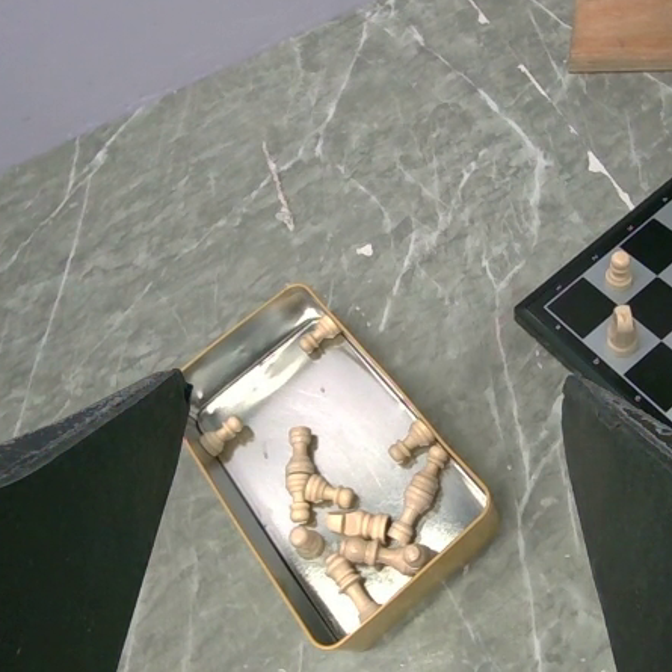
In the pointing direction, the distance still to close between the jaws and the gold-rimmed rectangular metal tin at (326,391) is 6.0 inches.
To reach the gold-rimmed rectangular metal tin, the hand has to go left.
